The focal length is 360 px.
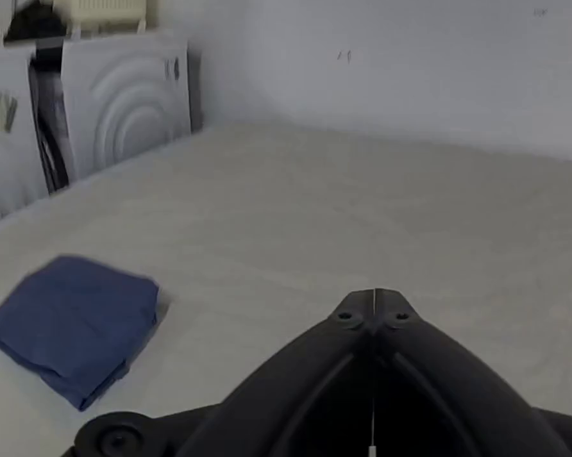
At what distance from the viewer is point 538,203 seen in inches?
25.61

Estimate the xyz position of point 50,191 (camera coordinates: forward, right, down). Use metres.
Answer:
(0.911, -0.663, -0.058)

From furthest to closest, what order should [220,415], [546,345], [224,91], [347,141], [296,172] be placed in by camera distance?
[224,91]
[347,141]
[296,172]
[546,345]
[220,415]

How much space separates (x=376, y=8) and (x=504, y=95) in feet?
1.678

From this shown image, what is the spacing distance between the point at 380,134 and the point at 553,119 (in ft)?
1.942

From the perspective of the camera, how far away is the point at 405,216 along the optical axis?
650 mm

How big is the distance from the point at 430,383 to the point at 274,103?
53.12 inches

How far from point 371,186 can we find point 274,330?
1.456ft

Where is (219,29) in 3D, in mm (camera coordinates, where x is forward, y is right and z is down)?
(1286, -293, -755)

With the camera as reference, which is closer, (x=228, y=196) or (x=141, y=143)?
(x=228, y=196)

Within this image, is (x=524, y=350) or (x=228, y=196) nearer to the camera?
(x=524, y=350)

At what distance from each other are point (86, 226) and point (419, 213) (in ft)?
2.075

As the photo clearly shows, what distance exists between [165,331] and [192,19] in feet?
4.344

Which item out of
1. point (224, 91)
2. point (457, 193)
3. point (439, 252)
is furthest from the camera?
point (224, 91)

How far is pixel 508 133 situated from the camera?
990 millimetres

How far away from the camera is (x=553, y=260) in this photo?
484 mm

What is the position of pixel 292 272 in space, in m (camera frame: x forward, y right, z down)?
(0.538, 0.008, 0.064)

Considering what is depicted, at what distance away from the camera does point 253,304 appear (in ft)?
1.594

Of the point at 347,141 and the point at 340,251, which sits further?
the point at 347,141

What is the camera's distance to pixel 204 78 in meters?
1.418

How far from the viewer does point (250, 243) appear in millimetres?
606

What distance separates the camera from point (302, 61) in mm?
1197

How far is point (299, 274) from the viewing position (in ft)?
1.751
